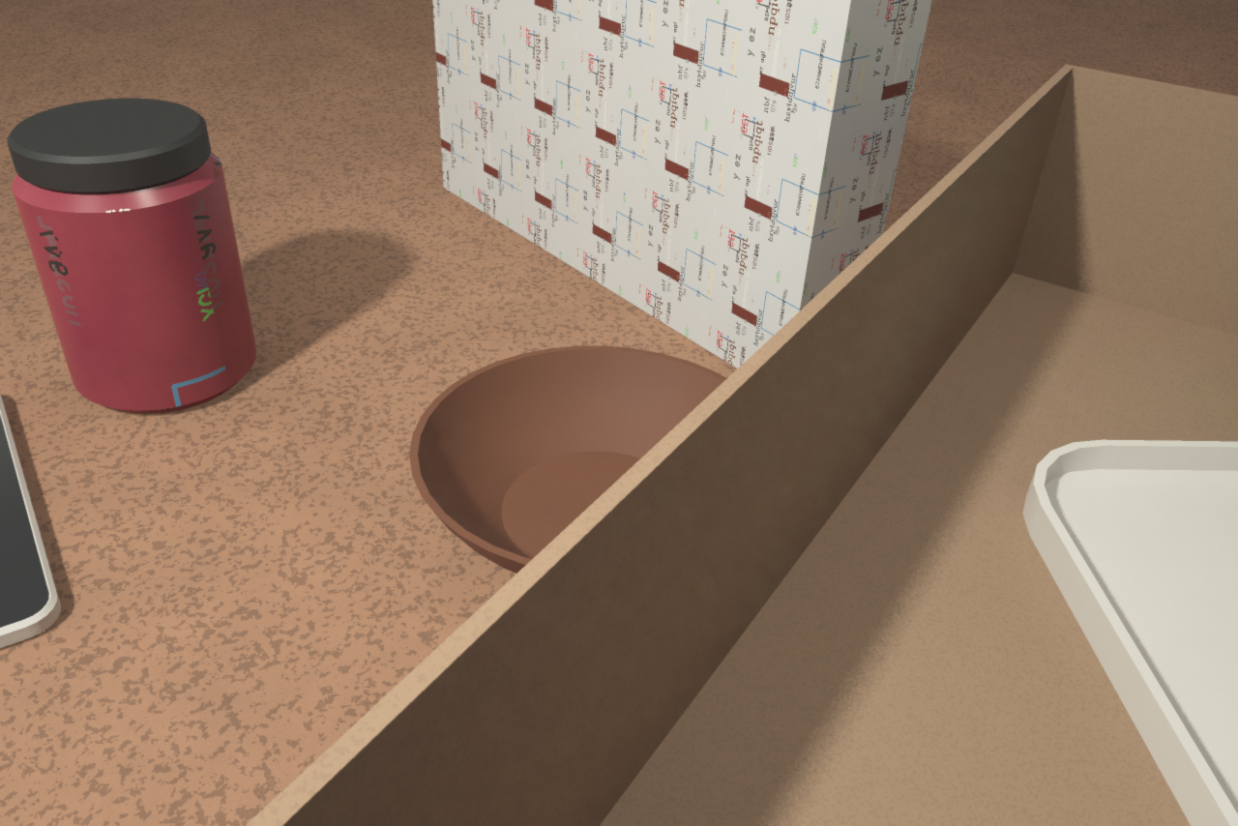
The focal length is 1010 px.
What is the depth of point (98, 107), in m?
0.417
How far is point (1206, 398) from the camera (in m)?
0.483
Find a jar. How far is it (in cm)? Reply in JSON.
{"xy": [134, 251], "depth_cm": 39.3}
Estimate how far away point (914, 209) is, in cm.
35.7
